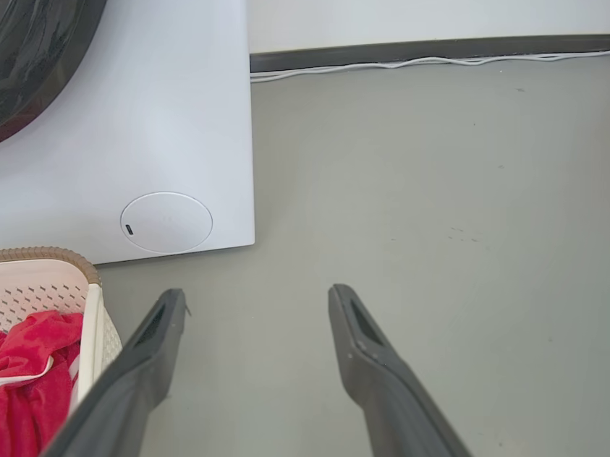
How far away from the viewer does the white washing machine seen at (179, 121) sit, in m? I'd say 0.354 meters.
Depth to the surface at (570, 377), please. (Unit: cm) Roughly 42.8 centimeters from the viewpoint.
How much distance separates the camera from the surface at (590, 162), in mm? Depth: 666 millimeters.
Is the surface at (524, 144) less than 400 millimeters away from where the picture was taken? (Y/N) N
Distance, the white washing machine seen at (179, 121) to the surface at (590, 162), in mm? I'd say 671 millimeters.
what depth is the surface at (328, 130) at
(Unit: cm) Depth: 67.7 centimeters.
